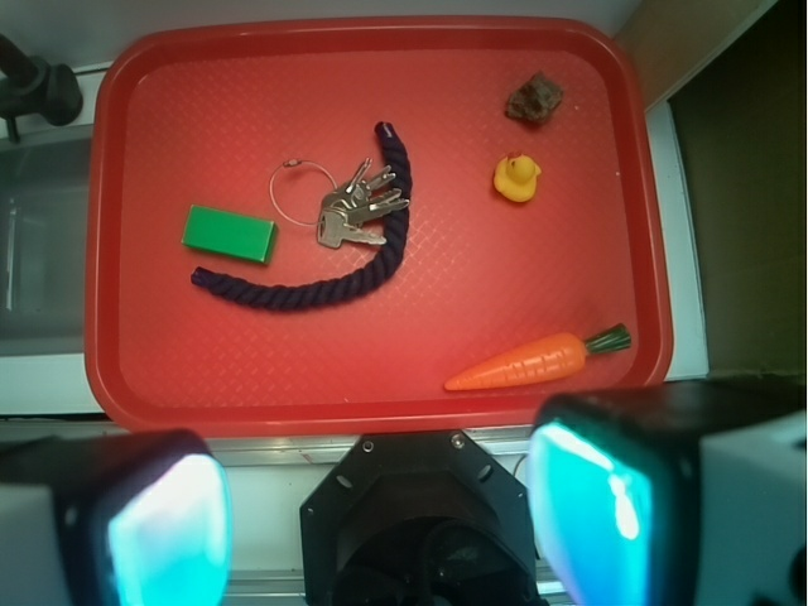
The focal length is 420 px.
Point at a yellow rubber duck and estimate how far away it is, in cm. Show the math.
Location: (516, 179)
Endpoints: (510, 199), (522, 155)
Span in pixels = sqrt((522 - 510)^2 + (199 - 155)^2) = 46 px
True span: about 3.1 cm
Distance from the camera = focal length * true span / span in pixels = 420 * 3.1 / 46 = 28.3 cm
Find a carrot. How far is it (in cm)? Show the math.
Location: (524, 365)
Endpoints: (446, 388), (630, 335)
Span in pixels = sqrt((630 - 446)^2 + (388 - 335)^2) = 191 px
True span: about 12.8 cm
Distance from the camera = focal length * true span / span in pixels = 420 * 12.8 / 191 = 28.1 cm
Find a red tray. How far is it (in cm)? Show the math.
Location: (365, 392)
Endpoints: (88, 236), (657, 213)
Span in pixels = sqrt((657 - 88)^2 + (236 - 213)^2) = 569 px
True span: about 40.7 cm
Distance from the camera = focal length * true span / span in pixels = 420 * 40.7 / 569 = 30.0 cm
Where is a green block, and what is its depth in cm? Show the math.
Location: (230, 235)
Endpoints: (185, 224), (273, 244)
Span in pixels = sqrt((273 - 185)^2 + (244 - 224)^2) = 90 px
True span: about 6.4 cm
Distance from the camera = focal length * true span / span in pixels = 420 * 6.4 / 90 = 29.9 cm
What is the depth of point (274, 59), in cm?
31.0
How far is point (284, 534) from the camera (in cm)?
28.4
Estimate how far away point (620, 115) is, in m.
0.307
